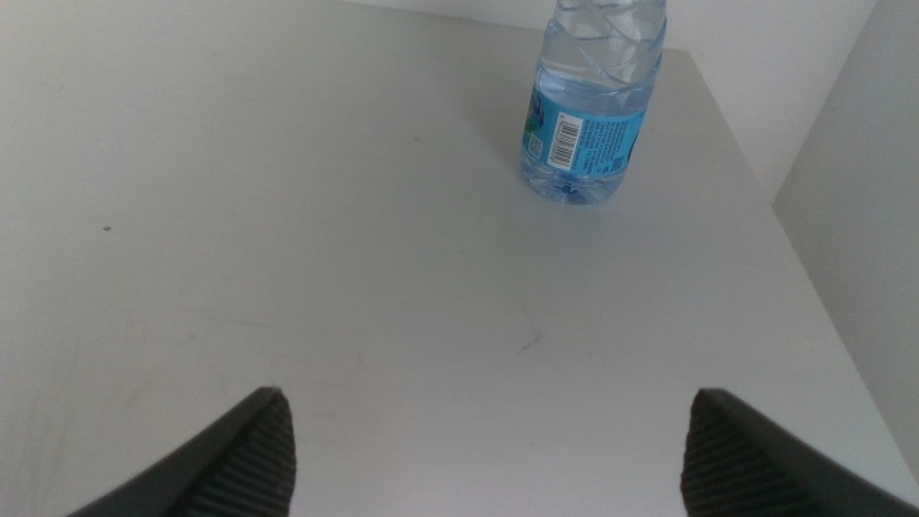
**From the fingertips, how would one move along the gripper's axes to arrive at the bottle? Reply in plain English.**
In the tool frame, the bottle is offset from the fingertips by 3 inches right, 2 inches up and 10 inches forward.

